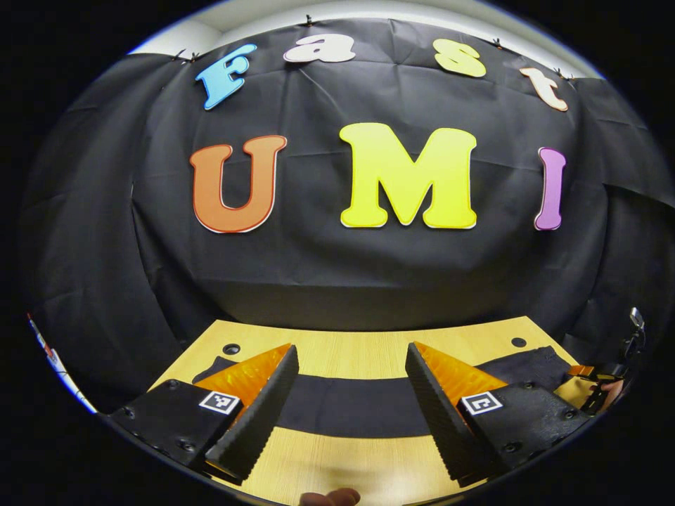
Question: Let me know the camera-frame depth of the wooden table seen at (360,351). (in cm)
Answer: The distance from the camera to the wooden table seen at (360,351) is 53.7 cm.

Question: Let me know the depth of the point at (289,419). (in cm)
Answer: The distance from the camera to the point at (289,419) is 29.7 cm.

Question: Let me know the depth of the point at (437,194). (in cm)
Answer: The distance from the camera to the point at (437,194) is 50.2 cm.

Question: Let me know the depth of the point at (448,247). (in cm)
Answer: The distance from the camera to the point at (448,247) is 52.8 cm.

